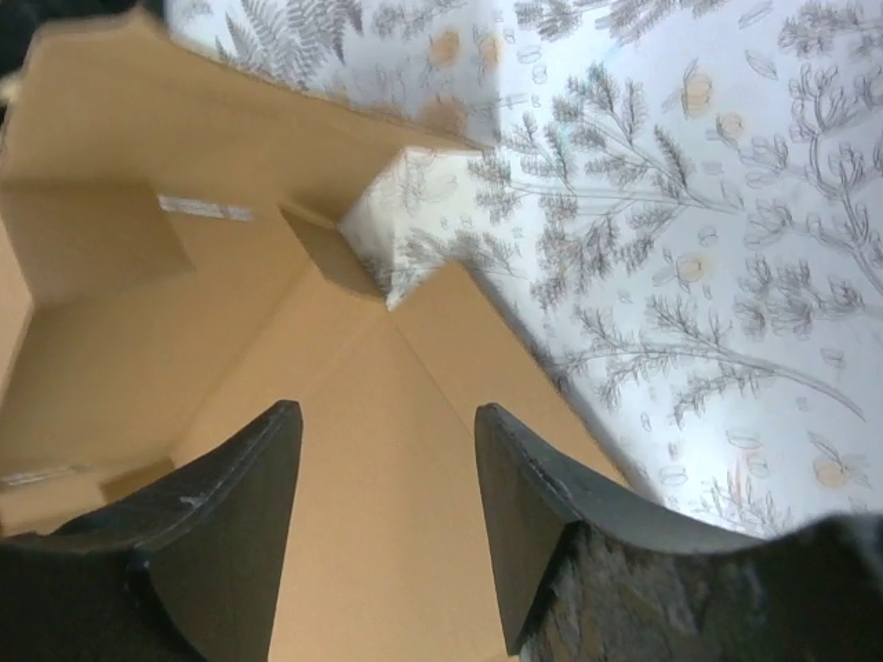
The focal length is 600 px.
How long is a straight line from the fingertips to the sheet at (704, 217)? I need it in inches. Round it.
6 inches
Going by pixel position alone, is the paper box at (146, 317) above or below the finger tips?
above
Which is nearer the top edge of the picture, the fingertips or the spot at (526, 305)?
the spot at (526, 305)
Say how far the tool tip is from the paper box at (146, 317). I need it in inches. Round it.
8 inches
